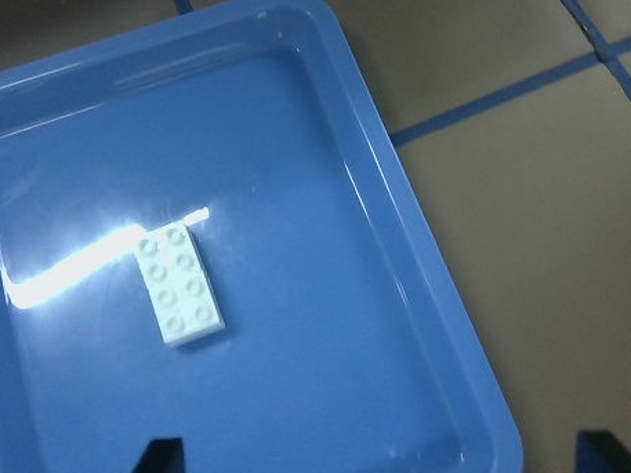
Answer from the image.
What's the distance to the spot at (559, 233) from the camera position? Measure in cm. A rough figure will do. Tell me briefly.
The distance between the lens and the spot at (559, 233) is 38 centimeters.
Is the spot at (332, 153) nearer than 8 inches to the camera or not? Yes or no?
No.
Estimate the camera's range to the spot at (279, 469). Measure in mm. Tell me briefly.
The spot at (279, 469) lies at roughly 350 millimeters from the camera.
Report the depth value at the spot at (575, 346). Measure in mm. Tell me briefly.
In camera coordinates, the spot at (575, 346) has a depth of 362 millimeters.
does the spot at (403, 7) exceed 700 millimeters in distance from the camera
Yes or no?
No.
